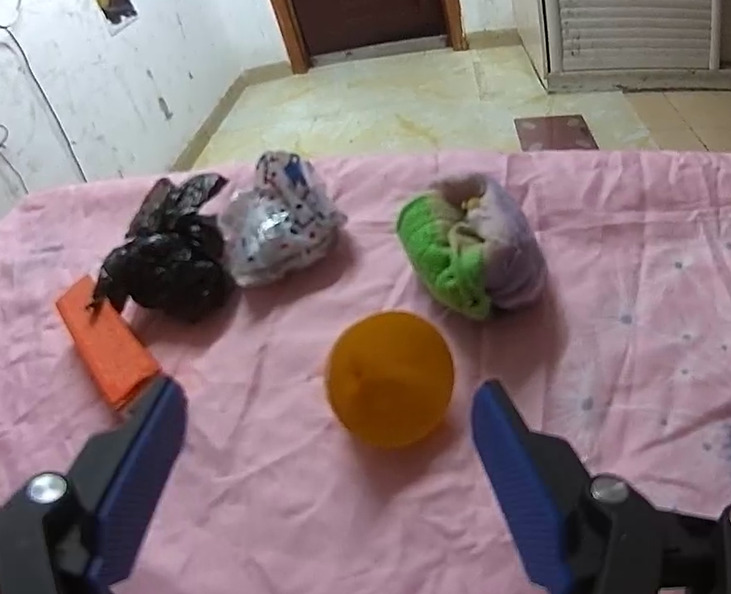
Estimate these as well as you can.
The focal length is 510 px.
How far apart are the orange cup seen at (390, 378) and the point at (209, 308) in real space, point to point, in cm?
11 cm
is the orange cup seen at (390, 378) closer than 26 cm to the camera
Yep
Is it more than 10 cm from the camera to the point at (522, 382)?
Yep
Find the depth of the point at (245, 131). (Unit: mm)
2113 mm
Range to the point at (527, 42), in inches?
78 in
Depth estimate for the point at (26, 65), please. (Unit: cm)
108 cm
